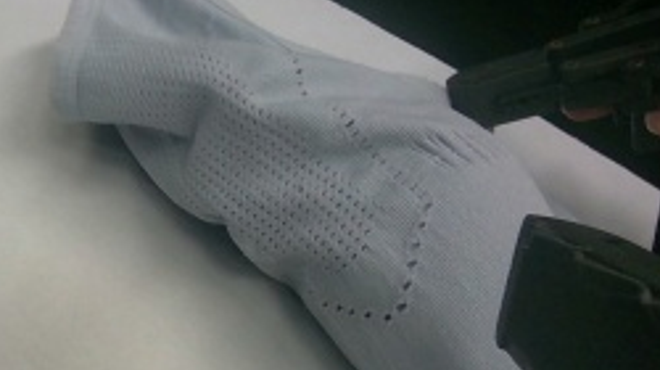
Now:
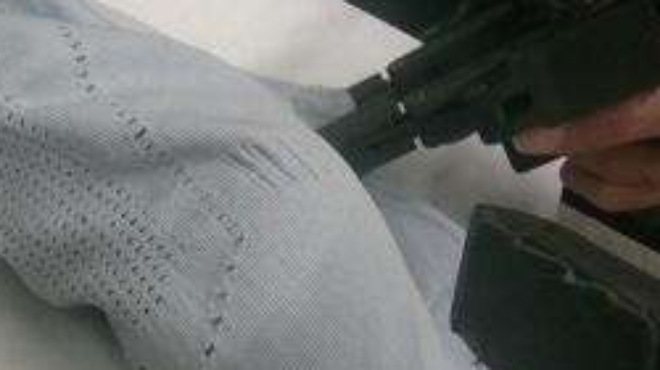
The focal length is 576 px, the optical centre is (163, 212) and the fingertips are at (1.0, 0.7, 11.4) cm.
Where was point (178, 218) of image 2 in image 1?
[377, 188]
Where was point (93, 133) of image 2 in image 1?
[314, 121]
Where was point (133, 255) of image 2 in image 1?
[342, 215]
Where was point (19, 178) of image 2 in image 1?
[245, 157]
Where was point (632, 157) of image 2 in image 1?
out of view
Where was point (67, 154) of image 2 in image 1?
[289, 139]
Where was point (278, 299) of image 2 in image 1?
[462, 248]
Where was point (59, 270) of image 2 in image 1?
[276, 229]
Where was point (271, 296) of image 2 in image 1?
[457, 246]
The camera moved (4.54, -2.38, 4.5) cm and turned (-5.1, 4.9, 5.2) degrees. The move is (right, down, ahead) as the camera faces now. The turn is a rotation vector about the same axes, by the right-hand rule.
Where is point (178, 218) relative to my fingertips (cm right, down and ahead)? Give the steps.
Same point in image 1: (377, 188)
Lens distortion: small
Without the rotation = (377, 188) rotated by (5.1, -4.9, -5.2) degrees = (319, 121)
Shift in x = 319 - 178 = 141 px
Pixels from centre = 319 - 163 = 156 px
Depth = (focal length * move right - pixels from centre * move ahead) / shift = (576 * 4.54 - 156 * 4.5) / 141 = (2615.04 - 702) / 141 = 1913.04 / 141 = 13.6 cm
Right of the camera = (x - centre x) * depth / focal length = (178 - 163) * 13.6 / 576 = 0.4 cm
Down from the camera = (y - centre y) * depth / focal length = (218 - 212) * 13.6 / 576 = 0.1 cm
Offset = (right, down, depth) - fingertips = (0.4, 0.1, 13.6) - (1.0, 0.7, 11.4) = (-0.6, -0.6, 2.2) cm
Between the fingers? no
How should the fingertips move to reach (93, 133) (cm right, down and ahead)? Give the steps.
Same point in image 1: (314, 121)
Lens distortion: small
Without the rotation = (314, 121) rotated by (5.1, -4.9, -5.2) degrees = (254, 59)
Shift in x = 254 - 93 = 161 px
Pixels from centre = 254 - 163 = 91 px
Depth = (focal length * move right - pixels from centre * move ahead) / shift = (576 * 4.54 - 91 * 4.5) / 161 = (2615.04 - 409.5) / 161 = 2205.54 / 161 = 13.7 cm
Right of the camera = (x - centre x) * depth / focal length = (93 - 163) * 13.7 / 576 = -1.7 cm
Down from the camera = (y - centre y) * depth / focal length = (133 - 212) * 13.7 / 576 = -1.9 cm
Offset = (right, down, depth) - fingertips = (-1.7, -1.9, 13.7) - (1.0, 0.7, 11.4) = (-2.7, -2.6, 2.3) cm
Between the fingers? no
